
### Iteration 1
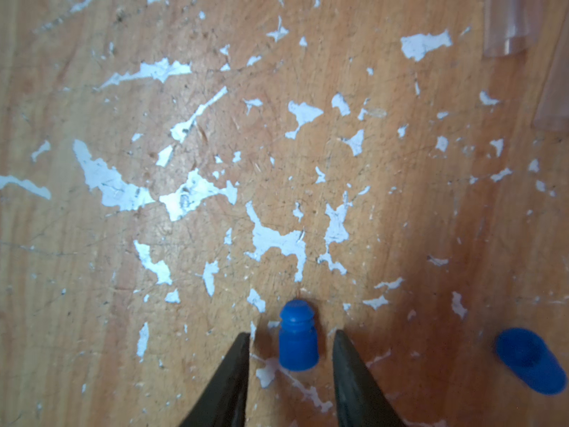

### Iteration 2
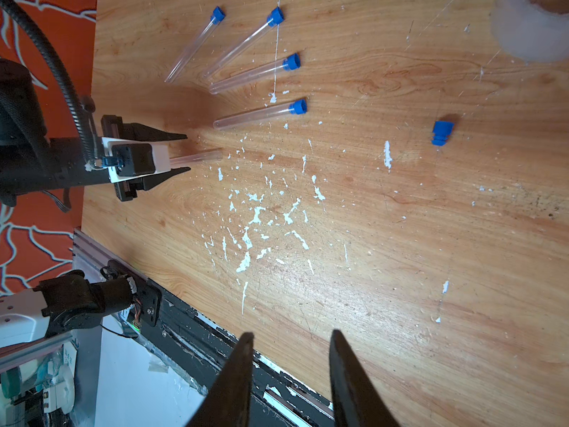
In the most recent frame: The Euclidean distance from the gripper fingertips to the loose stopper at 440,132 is 23.0 cm.
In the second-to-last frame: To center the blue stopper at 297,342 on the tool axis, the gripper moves 0.2 cm to the right and 0.4 cm up.
